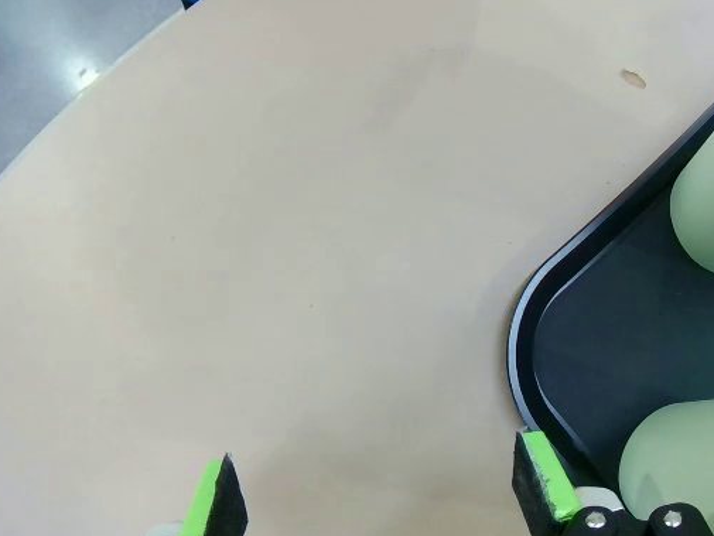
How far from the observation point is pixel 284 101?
0.283 meters

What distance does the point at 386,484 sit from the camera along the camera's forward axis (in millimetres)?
231

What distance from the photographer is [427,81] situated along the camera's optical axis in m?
0.272

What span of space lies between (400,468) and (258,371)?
0.282 ft

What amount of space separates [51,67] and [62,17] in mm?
252

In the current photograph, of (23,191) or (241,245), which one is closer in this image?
(241,245)

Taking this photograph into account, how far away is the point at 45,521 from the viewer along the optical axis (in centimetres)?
25.5

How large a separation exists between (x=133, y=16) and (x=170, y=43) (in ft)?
5.051

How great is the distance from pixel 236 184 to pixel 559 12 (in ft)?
0.717

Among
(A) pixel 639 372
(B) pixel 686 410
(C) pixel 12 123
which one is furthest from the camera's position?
(C) pixel 12 123

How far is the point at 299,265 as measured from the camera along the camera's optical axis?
0.261m

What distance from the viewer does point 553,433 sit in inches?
8.71

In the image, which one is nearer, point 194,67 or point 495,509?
point 495,509

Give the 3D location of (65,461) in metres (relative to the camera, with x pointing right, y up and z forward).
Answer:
(-0.178, -0.116, 0.261)

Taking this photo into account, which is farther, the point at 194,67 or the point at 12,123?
the point at 12,123

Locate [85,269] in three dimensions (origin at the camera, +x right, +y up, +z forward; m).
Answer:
(-0.166, 0.000, 0.283)

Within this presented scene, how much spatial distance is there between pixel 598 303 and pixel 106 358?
267mm

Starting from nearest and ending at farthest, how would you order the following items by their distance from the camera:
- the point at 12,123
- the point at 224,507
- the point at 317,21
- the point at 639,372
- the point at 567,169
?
the point at 224,507
the point at 639,372
the point at 567,169
the point at 317,21
the point at 12,123

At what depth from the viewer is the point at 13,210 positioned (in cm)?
30.5

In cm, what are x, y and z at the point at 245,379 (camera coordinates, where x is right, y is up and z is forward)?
(-5.7, -5.7, 25.3)

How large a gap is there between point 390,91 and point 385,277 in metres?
0.106

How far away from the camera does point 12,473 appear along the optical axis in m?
0.266

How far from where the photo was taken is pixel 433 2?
283 millimetres
